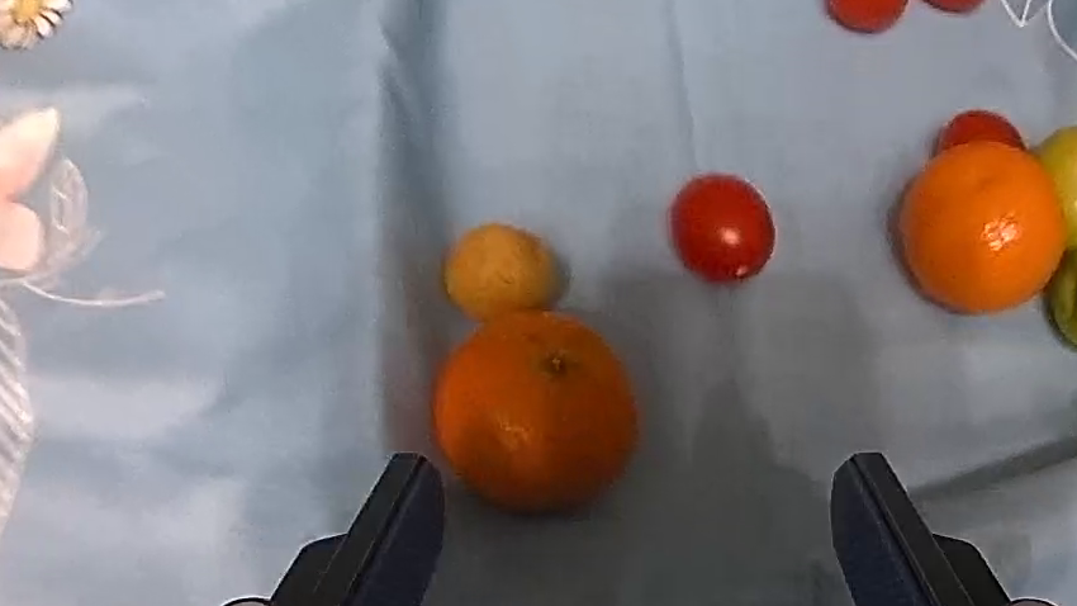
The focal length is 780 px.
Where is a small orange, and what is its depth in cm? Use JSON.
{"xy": [534, 411], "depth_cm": 14.6}
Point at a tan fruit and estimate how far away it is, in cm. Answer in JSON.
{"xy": [499, 270], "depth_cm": 17.8}
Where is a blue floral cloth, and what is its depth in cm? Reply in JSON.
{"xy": [238, 105], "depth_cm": 21.9}
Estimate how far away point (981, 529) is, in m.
0.154
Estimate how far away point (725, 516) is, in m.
0.169
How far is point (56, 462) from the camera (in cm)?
15.6
